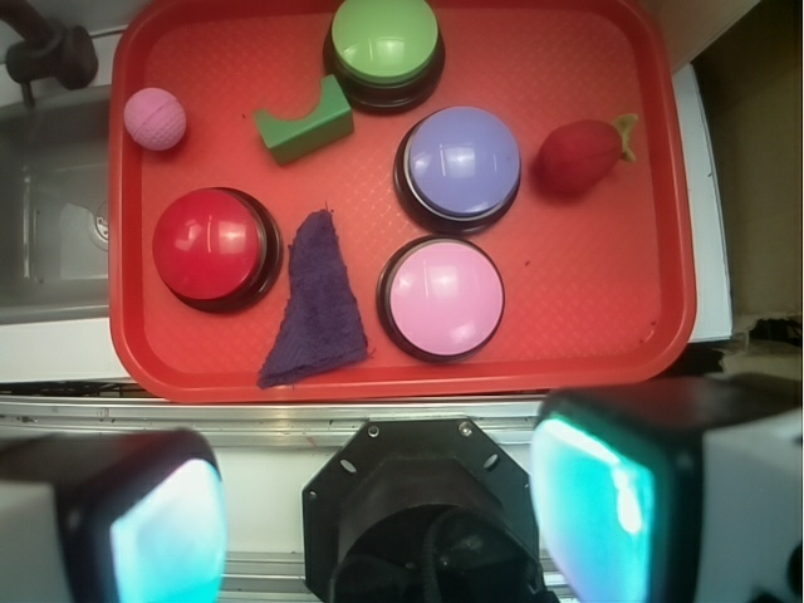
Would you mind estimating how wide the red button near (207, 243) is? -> 83 mm
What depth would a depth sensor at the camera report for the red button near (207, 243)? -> 264 mm
